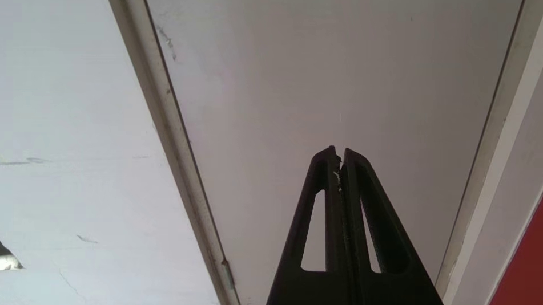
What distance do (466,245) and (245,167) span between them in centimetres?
50.6

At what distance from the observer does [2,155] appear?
0.669 meters

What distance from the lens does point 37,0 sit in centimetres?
50.8

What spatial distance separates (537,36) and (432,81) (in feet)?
0.495

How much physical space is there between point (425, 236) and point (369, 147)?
0.929ft

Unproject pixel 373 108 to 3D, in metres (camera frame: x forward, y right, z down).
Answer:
(0.593, 0.166, -0.072)

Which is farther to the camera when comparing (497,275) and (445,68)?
(497,275)

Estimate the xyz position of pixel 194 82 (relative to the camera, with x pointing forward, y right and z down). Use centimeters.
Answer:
(59.0, -11.6, -10.6)

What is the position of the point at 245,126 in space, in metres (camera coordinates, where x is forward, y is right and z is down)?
(0.631, -0.041, -0.043)

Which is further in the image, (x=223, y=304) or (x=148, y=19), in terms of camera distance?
(x=223, y=304)

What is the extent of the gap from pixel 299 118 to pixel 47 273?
70.0 cm

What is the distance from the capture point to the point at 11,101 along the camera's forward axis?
1.974 feet

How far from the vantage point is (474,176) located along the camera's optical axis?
66.3 cm

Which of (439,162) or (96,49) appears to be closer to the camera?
(96,49)

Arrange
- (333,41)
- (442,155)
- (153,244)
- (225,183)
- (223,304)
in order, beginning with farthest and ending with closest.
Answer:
(223,304)
(153,244)
(225,183)
(442,155)
(333,41)

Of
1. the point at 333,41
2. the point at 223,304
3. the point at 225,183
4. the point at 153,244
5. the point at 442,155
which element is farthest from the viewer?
the point at 223,304

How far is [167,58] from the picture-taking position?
22.39 inches

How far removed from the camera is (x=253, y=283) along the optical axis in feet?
2.970

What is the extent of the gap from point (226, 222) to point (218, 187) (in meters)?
0.100

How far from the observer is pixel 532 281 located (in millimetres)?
658

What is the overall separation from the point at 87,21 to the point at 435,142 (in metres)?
0.558

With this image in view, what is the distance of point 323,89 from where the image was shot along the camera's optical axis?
0.582 metres

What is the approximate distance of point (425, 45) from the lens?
528 mm
